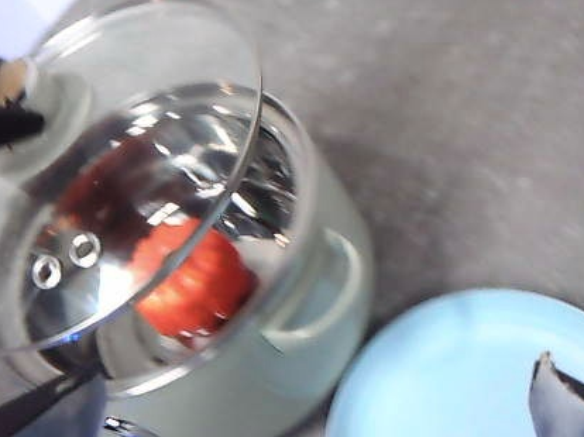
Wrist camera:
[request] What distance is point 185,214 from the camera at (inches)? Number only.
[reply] 19.3
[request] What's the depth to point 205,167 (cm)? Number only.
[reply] 48.7
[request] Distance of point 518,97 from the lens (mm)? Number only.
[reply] 519
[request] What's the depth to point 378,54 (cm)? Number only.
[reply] 61.6
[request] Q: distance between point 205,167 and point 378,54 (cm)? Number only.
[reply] 23.0
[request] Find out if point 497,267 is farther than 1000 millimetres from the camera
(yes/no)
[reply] no
